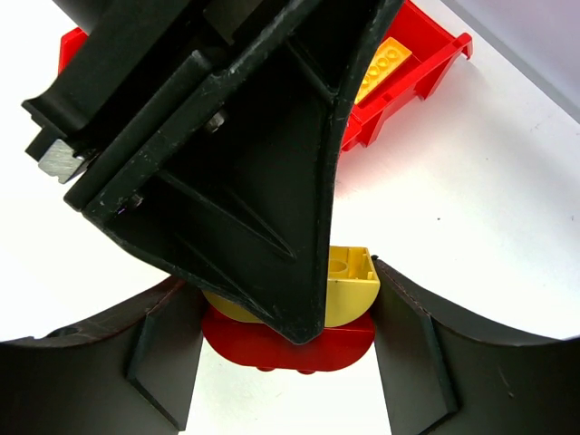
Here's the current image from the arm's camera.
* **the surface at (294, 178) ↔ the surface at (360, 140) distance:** 29.2 centimeters
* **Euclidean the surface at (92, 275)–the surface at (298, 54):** 32.4 centimeters
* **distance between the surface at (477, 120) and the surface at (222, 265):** 37.6 centimeters
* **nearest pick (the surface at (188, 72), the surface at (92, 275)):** the surface at (188, 72)
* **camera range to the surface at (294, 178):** 8.9 centimeters
